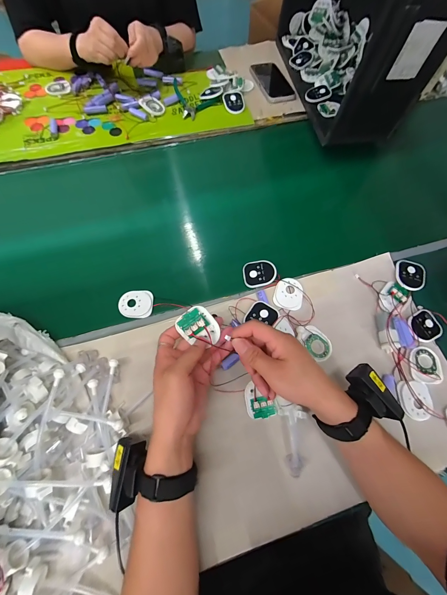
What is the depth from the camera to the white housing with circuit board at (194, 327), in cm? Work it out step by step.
Edges: (174, 326), (219, 326)
True size across the line of sight ≈ 5.9 cm
Apparent size = 219 - 174 = 45 px
Focal length ≈ 260 px
Depth = focal length × true size / apparent size = 260 × 5.9 / 45 = 34.1 cm
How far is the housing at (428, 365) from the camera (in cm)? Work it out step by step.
Edges: (426, 347), (426, 384)
True size across the line of sight ≈ 5.9 cm
Apparent size = 384 - 347 = 37 px
Depth = focal length × true size / apparent size = 260 × 5.9 / 37 = 41.5 cm
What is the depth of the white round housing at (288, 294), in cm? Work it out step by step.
Edges: (288, 277), (288, 311)
True size across the line of sight ≈ 5.7 cm
Apparent size = 311 - 277 = 34 px
Depth = focal length × true size / apparent size = 260 × 5.7 / 34 = 43.6 cm
